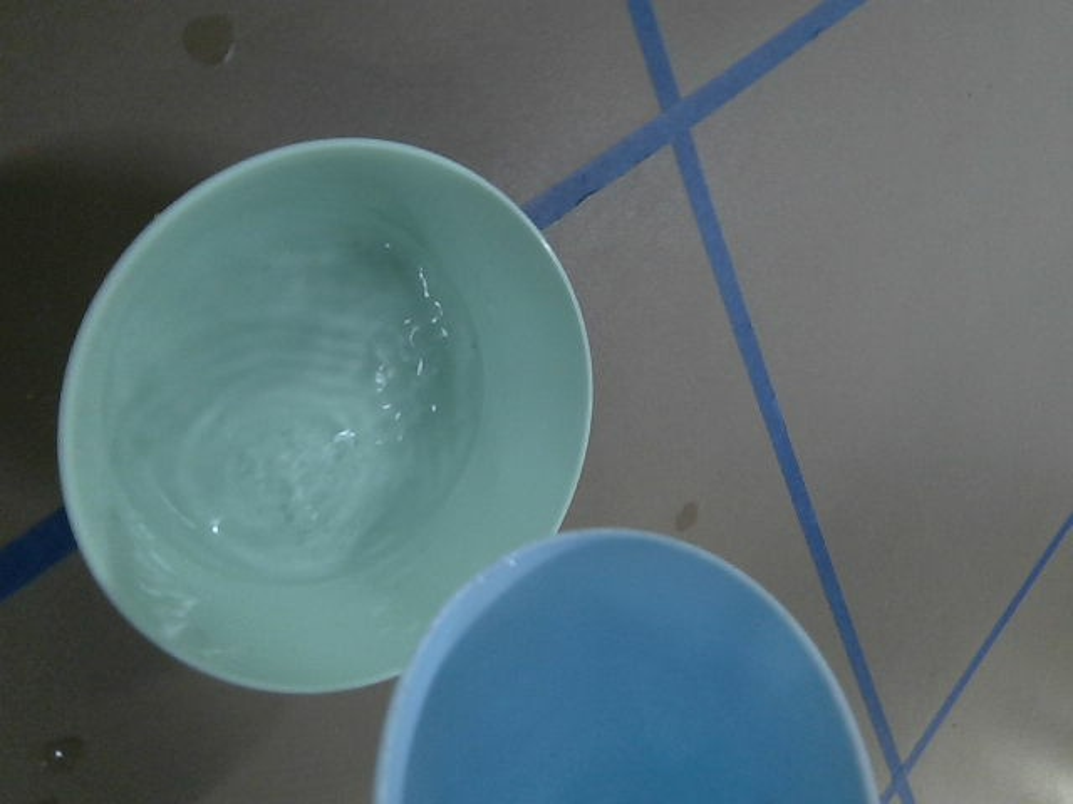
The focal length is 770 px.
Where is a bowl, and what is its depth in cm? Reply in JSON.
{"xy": [326, 409], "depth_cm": 20.3}
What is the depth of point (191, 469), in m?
0.18
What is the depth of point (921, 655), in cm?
42.7
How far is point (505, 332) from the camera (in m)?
0.21
